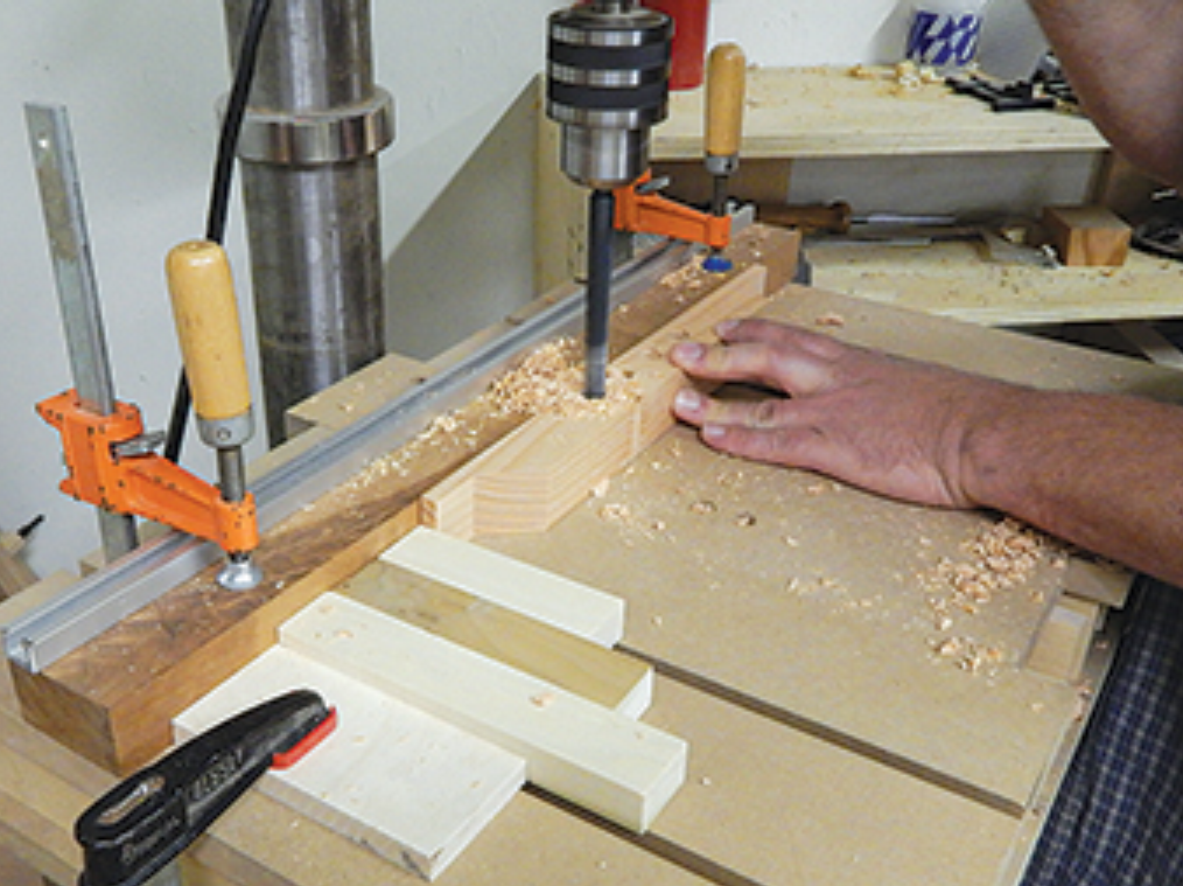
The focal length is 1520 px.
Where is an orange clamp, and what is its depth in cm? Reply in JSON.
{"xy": [141, 478], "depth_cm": 76.7}
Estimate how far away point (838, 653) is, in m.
0.792
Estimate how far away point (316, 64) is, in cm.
101.8
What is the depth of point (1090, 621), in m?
0.842
